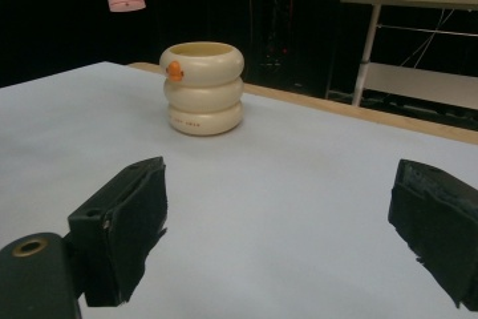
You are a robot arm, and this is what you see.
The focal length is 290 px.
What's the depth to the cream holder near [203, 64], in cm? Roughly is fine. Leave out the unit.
32
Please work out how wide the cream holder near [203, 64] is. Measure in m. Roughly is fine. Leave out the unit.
0.10
